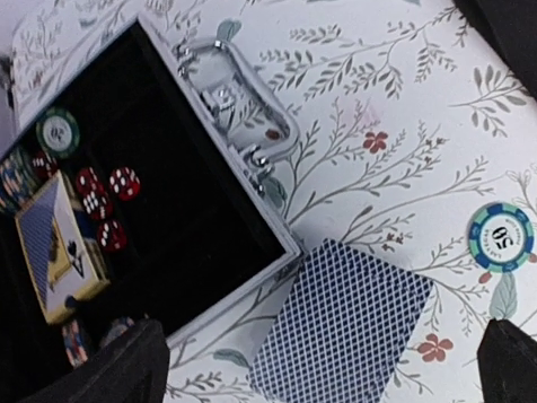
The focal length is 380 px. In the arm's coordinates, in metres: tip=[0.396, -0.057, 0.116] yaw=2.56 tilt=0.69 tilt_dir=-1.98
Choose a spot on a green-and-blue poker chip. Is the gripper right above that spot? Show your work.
Green-and-blue poker chip: at (501, 237)
Going straight down, the gripper lands at: (350, 295)
Gap right in the picture ≈ 0.086 m
Gap up in the picture ≈ 0.026 m
Picture right, in the arm's axes = (cos(yaw), sin(yaw)) = (cos(2.56), sin(2.56)) = (-0.836, 0.549)
Picture up, in the arm's axes = (-sin(yaw), cos(yaw)) = (-0.549, -0.836)
Move = gap right * picture right + gap up * picture up = 0.086 * (-0.836, 0.549) + 0.026 * (-0.549, -0.836) = (-0.086, 0.025) m
Goal = tip + move = (0.396, -0.057) + (-0.086, 0.025) = (0.310, -0.032) m
Length of the move = sqrt((-0.086)^2 + 0.025^2) = 0.090 m
Lined up (within 0.02 m)? 0.090 >= 0.02, so no
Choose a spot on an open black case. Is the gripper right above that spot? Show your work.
Open black case: at (178, 178)
Going straight down, the gripper lands at: (350, 295)
Gap right in the picture ≈ -0.110 m
Gap up in the picture ≈ 0.067 m
Picture right, in the arm's axes = (cos(yaw), sin(yaw)) = (cos(2.56), sin(2.56)) = (-0.836, 0.549)
Picture up, in the arm's axes = (-sin(yaw), cos(yaw)) = (-0.549, -0.836)
Move = gap right * picture right + gap up * picture up = -0.110 * (-0.836, 0.549) + 0.067 * (-0.549, -0.836) = (0.055, -0.116) m
Goal = tip + move = (0.396, -0.057) + (0.055, -0.116) = (0.451, -0.173) m
Length of the move = sqrt(0.055^2 + (-0.116)^2) = 0.128 m
Lined up (within 0.02 m)? 0.128 >= 0.02, so no
